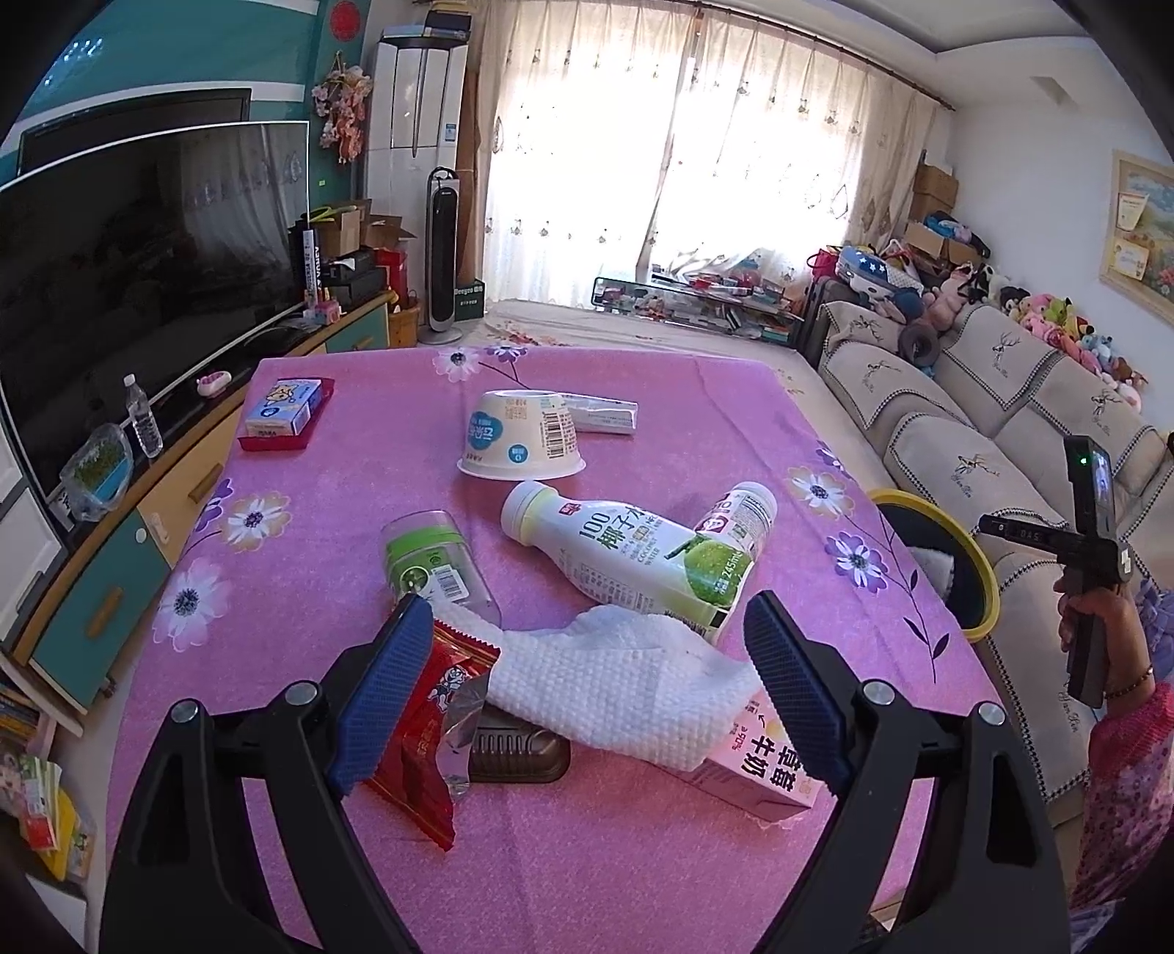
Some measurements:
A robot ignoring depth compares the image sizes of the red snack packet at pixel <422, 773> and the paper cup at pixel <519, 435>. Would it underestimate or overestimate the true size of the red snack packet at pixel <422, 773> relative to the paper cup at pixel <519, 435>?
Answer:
Overestimate
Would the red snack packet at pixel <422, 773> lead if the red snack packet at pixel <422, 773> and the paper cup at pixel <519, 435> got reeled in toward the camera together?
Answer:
Yes
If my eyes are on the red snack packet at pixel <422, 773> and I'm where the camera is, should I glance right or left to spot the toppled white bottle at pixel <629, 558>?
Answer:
Right
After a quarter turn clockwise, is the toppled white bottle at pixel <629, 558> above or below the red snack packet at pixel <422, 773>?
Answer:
Below
